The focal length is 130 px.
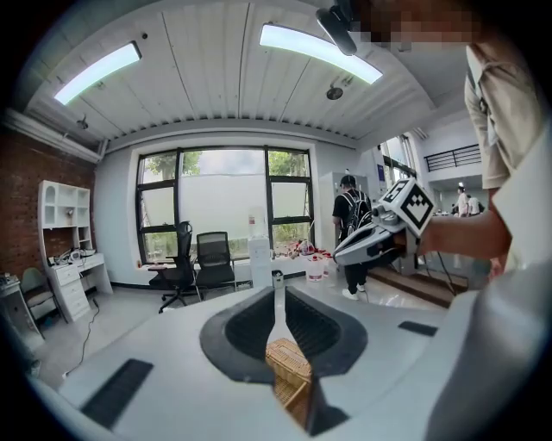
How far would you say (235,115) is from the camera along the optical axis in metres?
1.792

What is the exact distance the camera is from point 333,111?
1.739 meters

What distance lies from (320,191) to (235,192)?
1587 millimetres

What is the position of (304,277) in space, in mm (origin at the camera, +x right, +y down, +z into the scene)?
(494, 1041, 2239)

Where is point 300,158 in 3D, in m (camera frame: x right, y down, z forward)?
(0.494, -1.362, 2.639)

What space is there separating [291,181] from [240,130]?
133.9 centimetres

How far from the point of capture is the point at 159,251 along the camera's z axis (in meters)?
2.002

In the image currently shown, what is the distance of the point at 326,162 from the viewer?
2445 millimetres

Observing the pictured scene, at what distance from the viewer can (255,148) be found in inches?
92.40

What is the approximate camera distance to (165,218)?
2003mm

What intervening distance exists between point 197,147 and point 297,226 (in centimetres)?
250.9

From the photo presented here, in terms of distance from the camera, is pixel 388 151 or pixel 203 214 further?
pixel 388 151

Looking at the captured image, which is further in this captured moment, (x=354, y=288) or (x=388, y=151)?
(x=388, y=151)

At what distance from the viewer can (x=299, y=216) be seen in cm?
265.3

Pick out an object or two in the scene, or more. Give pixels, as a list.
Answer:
- box [286,363]

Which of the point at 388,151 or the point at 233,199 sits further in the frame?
the point at 388,151

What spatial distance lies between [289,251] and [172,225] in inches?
89.09

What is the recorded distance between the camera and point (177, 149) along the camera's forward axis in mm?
1941
